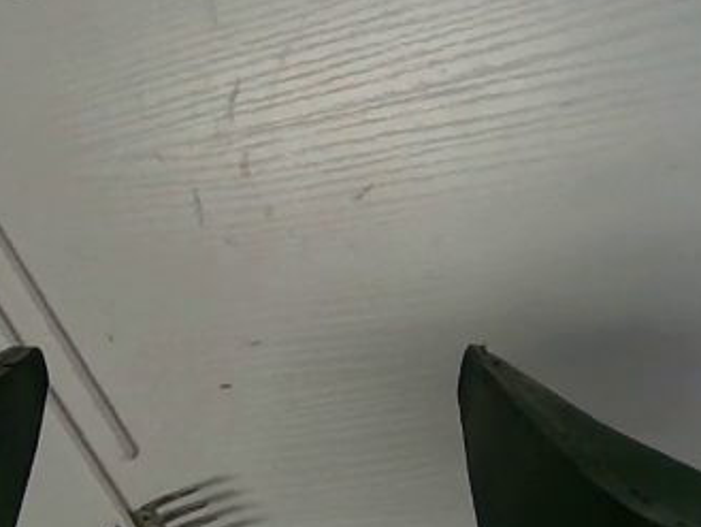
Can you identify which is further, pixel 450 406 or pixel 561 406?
pixel 450 406

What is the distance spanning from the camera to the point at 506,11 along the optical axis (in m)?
0.285

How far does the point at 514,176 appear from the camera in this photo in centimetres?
29.0

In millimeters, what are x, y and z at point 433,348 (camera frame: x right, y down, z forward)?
(29, 31, 304)

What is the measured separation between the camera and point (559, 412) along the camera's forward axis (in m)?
0.114

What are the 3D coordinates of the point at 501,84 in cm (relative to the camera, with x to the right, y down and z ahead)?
(5.1, -6.0, 28.8)

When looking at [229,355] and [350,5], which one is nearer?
[350,5]

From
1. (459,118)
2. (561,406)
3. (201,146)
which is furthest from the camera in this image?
(201,146)

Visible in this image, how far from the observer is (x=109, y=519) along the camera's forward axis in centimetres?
34.2

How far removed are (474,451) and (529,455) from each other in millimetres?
32

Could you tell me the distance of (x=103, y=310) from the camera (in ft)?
1.085

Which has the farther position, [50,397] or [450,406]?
[50,397]

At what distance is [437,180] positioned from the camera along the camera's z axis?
29.6 centimetres

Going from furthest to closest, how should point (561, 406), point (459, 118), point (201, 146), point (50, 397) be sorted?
point (50, 397), point (201, 146), point (459, 118), point (561, 406)

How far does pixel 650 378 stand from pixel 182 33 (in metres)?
0.207

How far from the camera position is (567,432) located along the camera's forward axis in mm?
107

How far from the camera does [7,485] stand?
0.126 metres

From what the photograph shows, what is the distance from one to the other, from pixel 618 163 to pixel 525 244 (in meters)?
0.040

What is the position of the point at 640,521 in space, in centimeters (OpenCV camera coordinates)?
(2.7, 2.4, 7.9)

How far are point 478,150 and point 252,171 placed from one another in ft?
0.270

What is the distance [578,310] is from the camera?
11.47 inches

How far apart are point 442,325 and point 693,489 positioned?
8.37 inches

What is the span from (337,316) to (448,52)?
101mm
